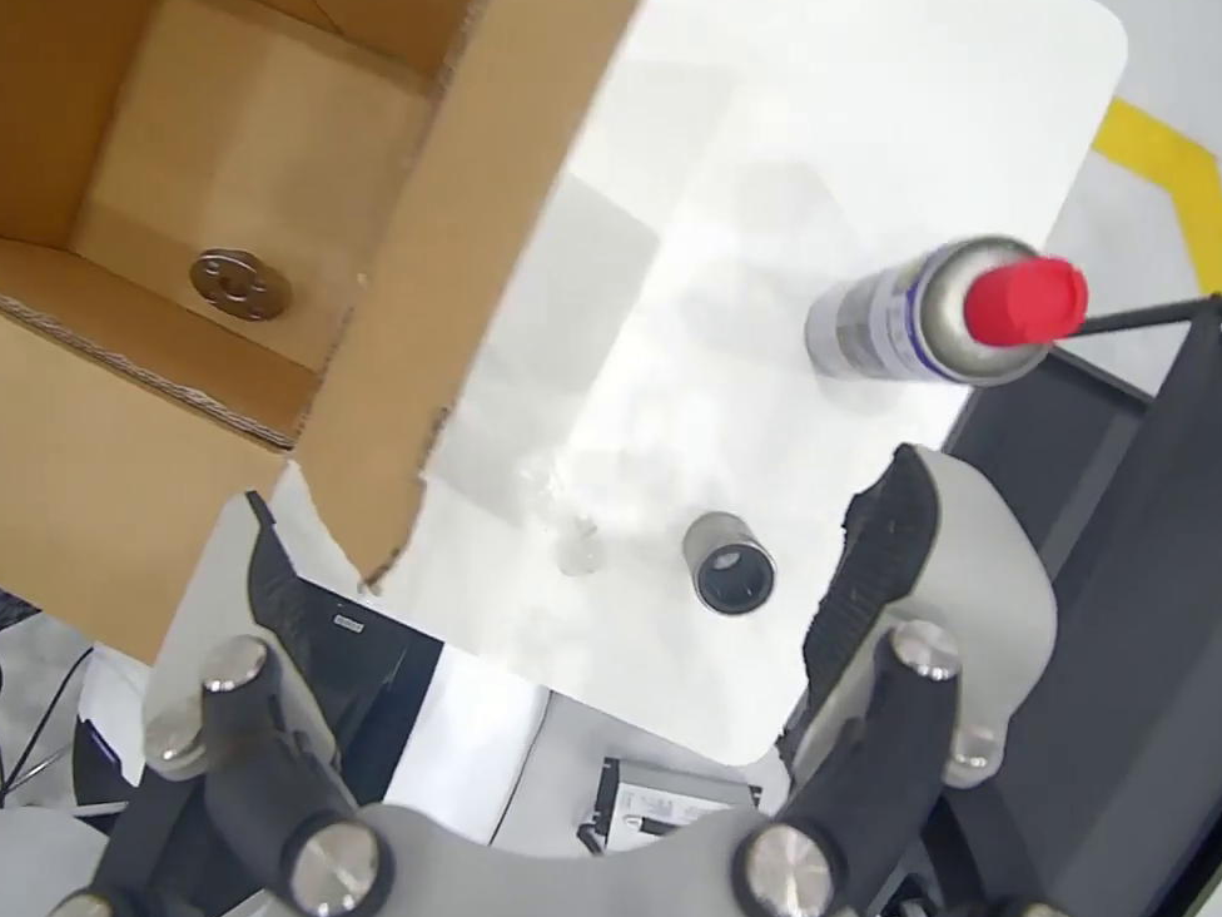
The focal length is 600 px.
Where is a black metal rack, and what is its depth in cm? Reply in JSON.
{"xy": [1221, 526], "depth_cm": 59.9}
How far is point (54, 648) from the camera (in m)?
1.073
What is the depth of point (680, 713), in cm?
46.3
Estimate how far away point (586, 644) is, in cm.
46.0
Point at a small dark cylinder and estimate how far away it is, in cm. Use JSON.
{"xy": [730, 566], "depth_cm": 37.2}
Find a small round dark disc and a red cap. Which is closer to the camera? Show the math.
Small round dark disc: at (238, 284), depth: about 39.8 cm
Red cap: at (1028, 302), depth: about 21.5 cm
Comparison: 21.5 < 39.8
Answer: red cap
